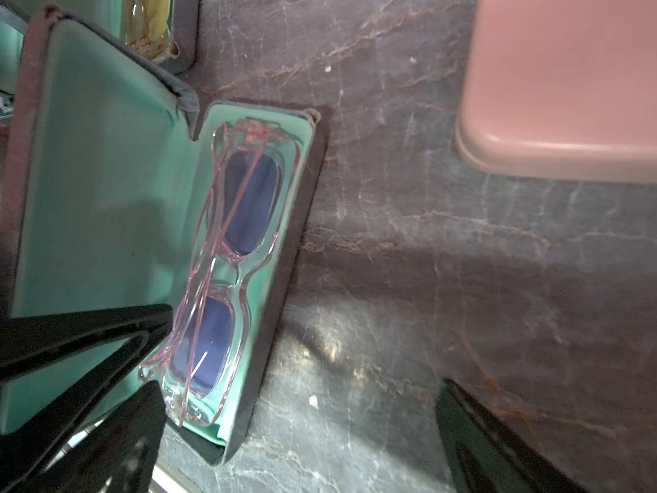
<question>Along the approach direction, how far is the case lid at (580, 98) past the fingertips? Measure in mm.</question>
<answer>16 millimetres</answer>
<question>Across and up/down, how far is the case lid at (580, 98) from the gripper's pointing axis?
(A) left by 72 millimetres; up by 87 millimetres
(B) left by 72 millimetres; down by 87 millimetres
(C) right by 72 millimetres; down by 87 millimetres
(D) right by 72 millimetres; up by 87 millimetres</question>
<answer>D</answer>
